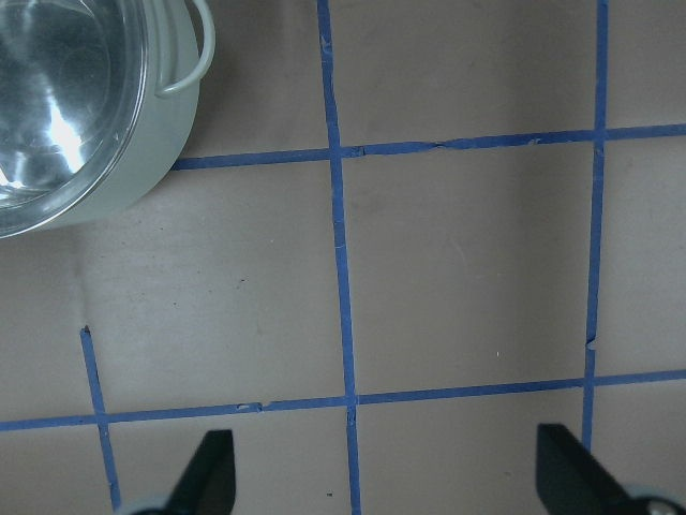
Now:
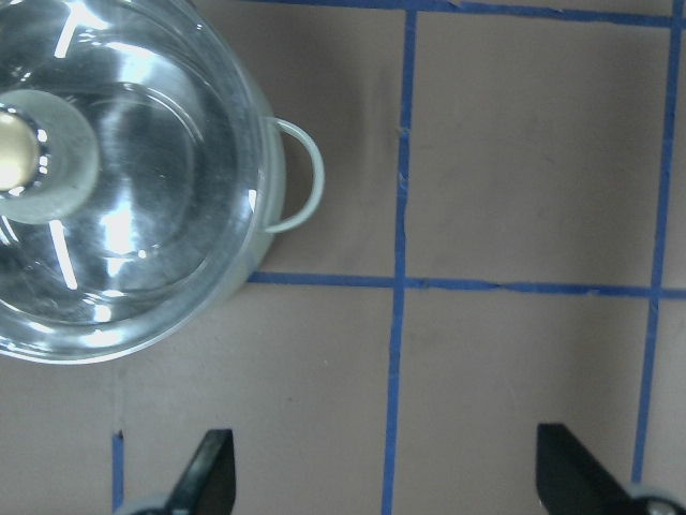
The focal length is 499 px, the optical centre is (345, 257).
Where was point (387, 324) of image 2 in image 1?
[328, 196]
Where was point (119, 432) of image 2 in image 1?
[85, 328]
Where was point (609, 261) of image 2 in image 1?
[549, 107]
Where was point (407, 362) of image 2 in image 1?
[353, 232]
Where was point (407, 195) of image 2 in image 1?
[333, 60]
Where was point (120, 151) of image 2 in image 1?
[27, 41]
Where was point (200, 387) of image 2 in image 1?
[155, 277]
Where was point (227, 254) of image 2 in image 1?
[125, 116]
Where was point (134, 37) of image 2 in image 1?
out of view
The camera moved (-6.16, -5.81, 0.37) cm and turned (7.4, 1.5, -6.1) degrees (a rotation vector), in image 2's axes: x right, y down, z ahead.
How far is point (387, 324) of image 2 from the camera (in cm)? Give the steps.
In image 1: (328, 196)
Lens distortion: small
Corrected for the turn = (328, 196) rotated by (-7.4, -1.5, 6.1) degrees = (318, 258)
Disparity in x = 318 - 387 = -69 px
Pixels from centre = 318 - 345 = -27 px
Depth = (focal length × move right - pixels from centre × move ahead) / disparity = (499 × (-6.16) - (-27) × 0.37) / (-69) = (-3073.84 - (-9.99)) / (-69) = -3063.85 / (-69) = 44.4 cm
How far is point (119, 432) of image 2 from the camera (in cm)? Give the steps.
In image 1: (85, 328)
Lens distortion: small
Corrected for the turn = (85, 328) rotated by (-7.4, -1.5, 6.1) degrees = (52, 367)
Disparity in x = 52 - 119 = -67 px
Pixels from centre = 52 - 345 = -293 px
Depth = (focal length × move right - pixels from centre × move ahead) / disparity = (499 × (-6.16) - (-293) × 0.37) / (-67) = (-3073.84 - (-108.41)) / (-67) = -2965.43 / (-67) = 44.3 cm
